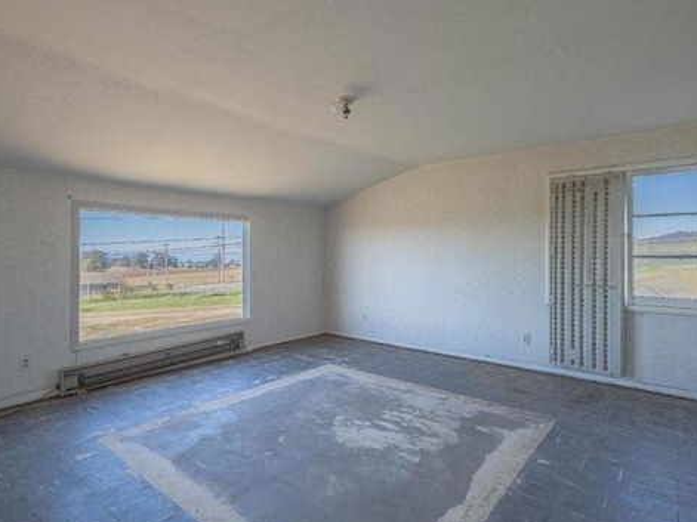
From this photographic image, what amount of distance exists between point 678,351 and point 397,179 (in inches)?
145

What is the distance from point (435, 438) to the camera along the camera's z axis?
3092mm

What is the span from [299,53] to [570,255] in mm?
3480

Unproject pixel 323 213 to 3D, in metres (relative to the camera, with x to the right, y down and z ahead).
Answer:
(-0.42, -0.79, 6.86)

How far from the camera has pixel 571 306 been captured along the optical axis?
4.42 m

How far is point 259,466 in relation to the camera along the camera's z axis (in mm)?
2717

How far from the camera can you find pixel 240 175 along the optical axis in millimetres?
4793

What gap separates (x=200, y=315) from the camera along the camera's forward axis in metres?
5.50

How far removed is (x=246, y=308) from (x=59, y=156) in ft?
9.68

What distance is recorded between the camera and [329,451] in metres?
2.91

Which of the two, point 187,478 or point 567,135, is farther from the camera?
point 567,135

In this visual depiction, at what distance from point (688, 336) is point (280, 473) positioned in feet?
12.5

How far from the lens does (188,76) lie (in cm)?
269

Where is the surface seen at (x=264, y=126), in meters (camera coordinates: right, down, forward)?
(-0.77, -1.24, 3.78)

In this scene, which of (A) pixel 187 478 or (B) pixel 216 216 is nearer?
(A) pixel 187 478

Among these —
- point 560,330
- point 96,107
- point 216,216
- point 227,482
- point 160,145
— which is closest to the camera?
point 227,482

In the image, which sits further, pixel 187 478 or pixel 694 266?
pixel 694 266

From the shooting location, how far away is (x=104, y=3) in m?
1.89

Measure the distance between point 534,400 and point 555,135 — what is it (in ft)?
8.36

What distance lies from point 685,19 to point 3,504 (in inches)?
172

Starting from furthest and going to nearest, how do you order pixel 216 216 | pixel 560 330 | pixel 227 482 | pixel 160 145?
pixel 216 216 → pixel 560 330 → pixel 160 145 → pixel 227 482

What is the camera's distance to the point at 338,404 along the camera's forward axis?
3768 millimetres

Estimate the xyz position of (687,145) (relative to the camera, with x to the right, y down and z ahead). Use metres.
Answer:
(3.10, -1.06, 3.80)
